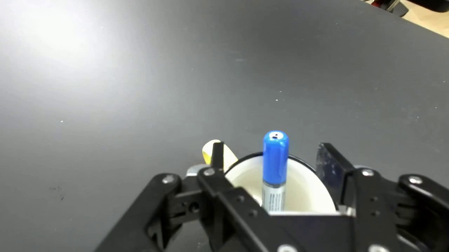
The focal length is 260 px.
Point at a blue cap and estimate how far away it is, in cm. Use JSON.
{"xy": [276, 137], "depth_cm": 15.5}
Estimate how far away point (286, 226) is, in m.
0.09
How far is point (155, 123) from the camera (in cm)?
28.6
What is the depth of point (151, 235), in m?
0.09
